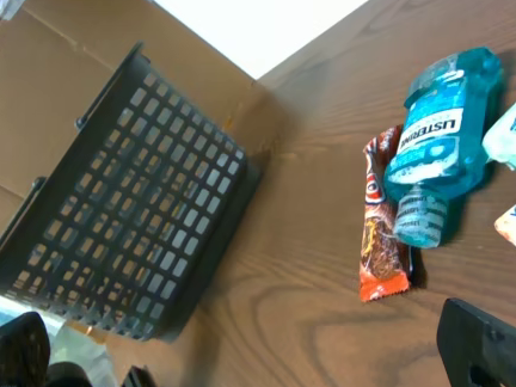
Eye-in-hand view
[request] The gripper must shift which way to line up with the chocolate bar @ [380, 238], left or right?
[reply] Going by the photo, right.
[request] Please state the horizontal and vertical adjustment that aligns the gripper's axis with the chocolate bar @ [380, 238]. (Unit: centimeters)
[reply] Move the gripper 11.2 centimeters to the right and 8.2 centimeters down.
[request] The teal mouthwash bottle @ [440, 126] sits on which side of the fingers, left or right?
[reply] Right, no doubt.
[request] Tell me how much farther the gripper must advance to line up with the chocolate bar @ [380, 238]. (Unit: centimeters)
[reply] Looks like 18.6 centimeters.
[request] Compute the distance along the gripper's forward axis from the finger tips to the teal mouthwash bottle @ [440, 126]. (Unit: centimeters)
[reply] Looks like 21.3 centimeters.
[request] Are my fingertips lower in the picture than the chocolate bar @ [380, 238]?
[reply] Yes.
